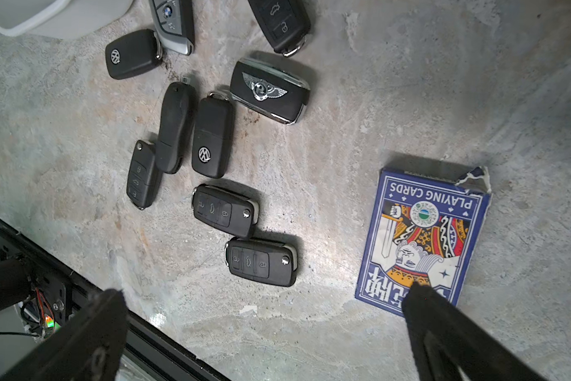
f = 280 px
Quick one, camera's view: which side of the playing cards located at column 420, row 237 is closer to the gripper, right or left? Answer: left
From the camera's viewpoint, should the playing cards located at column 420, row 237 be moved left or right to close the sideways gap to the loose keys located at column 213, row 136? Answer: left
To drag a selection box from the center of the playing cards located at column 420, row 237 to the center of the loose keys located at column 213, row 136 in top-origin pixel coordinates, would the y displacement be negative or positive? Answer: negative
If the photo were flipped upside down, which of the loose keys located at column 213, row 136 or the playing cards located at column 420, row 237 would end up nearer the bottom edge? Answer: the loose keys
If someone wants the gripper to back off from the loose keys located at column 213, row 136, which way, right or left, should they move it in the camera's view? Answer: right
